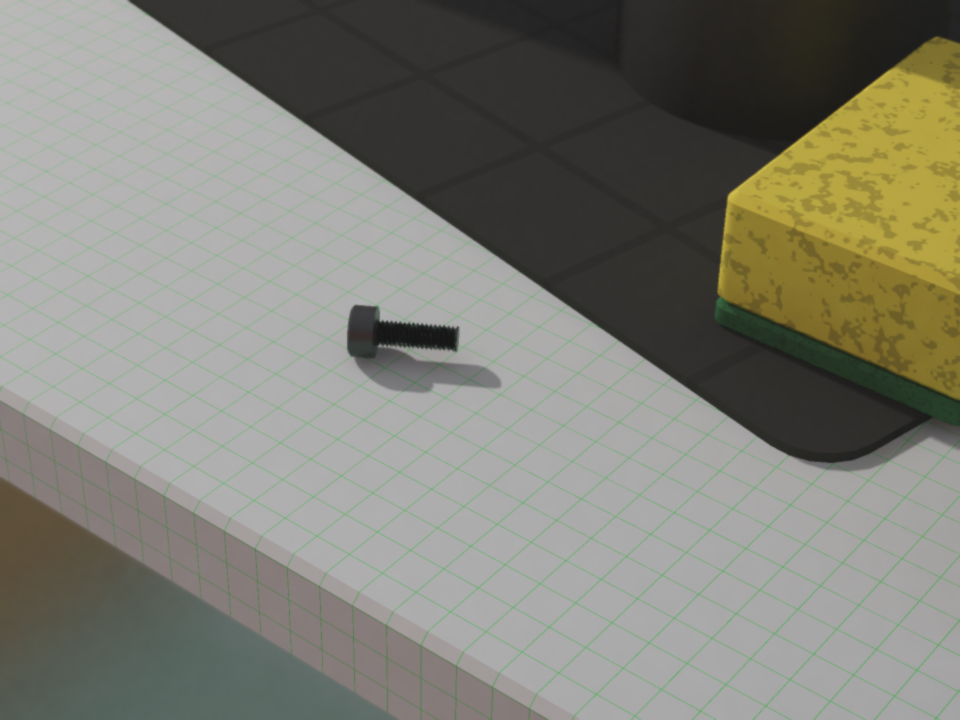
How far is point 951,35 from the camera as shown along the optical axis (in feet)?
1.84

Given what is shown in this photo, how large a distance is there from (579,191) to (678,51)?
0.162ft

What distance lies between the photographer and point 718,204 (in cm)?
48.7

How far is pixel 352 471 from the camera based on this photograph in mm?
408

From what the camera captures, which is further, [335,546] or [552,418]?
[552,418]

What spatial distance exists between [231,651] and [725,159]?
81.7 centimetres

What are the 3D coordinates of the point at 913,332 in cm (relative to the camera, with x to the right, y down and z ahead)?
(8.9, -0.6, 41.3)

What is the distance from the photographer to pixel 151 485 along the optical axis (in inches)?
15.96

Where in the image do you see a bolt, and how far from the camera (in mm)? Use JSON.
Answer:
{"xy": [394, 334], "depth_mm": 434}

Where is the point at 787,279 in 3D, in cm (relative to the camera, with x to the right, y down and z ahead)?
(6.5, -1.7, 42.7)

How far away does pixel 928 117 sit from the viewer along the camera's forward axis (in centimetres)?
45.3

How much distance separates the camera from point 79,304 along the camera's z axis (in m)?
0.45

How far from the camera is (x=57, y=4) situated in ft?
1.87

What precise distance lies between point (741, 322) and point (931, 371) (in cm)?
4.6

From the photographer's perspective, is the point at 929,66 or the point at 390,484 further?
the point at 929,66

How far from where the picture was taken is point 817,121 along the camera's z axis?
50.8cm

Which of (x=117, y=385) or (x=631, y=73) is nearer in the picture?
(x=117, y=385)

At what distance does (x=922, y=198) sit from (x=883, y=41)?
3.40 inches
